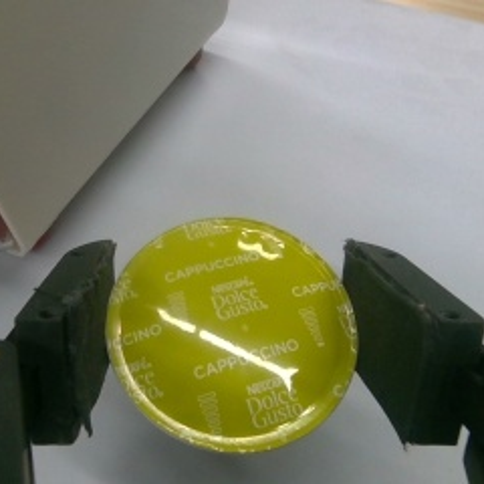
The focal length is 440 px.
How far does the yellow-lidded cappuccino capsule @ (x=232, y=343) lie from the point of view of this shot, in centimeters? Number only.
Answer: 8.5
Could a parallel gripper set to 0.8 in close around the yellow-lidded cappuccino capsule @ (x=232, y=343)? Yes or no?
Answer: no
